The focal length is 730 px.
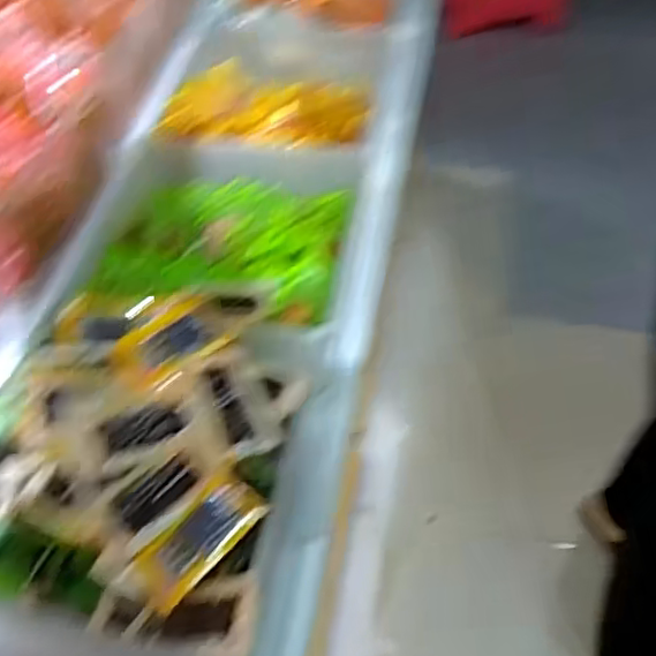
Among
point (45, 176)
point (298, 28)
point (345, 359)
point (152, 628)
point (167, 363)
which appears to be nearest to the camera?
point (152, 628)

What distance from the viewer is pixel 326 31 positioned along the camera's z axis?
3.960 ft

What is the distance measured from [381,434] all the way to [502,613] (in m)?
0.454

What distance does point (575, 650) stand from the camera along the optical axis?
1.312 m

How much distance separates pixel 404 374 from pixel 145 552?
1.160 m

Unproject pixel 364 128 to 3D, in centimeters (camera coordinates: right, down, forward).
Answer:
(4.6, -25.8, 95.6)

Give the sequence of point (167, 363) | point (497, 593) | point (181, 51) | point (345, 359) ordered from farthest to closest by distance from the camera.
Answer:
point (497, 593), point (181, 51), point (345, 359), point (167, 363)

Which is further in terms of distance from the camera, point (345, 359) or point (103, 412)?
point (345, 359)

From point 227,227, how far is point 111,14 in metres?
0.336

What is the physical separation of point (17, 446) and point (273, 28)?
0.827 meters

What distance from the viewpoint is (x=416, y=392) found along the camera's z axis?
5.432ft

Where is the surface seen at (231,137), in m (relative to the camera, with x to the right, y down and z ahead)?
(-0.123, -0.240, 0.920)

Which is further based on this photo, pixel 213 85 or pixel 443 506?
pixel 443 506

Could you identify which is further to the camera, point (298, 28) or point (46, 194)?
point (298, 28)

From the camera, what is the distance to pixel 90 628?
0.590 m

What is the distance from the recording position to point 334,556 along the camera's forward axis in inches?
49.77

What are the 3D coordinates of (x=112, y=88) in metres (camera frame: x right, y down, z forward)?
(-0.250, -0.278, 0.835)

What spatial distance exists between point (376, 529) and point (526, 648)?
357 mm

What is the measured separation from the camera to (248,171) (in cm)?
92.0

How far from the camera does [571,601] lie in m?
1.342

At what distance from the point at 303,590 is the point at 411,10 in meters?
1.075

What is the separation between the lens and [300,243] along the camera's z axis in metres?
0.910

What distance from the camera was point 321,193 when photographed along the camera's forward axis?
927 millimetres
